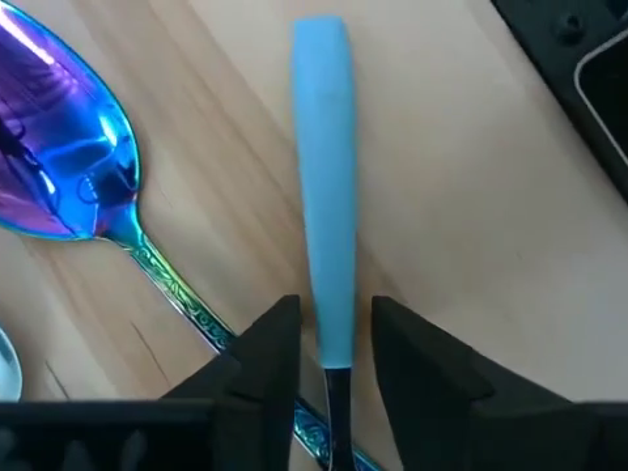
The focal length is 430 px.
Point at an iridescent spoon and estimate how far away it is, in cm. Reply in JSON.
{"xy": [46, 132], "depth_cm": 8.8}
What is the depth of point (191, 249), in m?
0.097
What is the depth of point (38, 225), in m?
0.090
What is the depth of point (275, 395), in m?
0.066
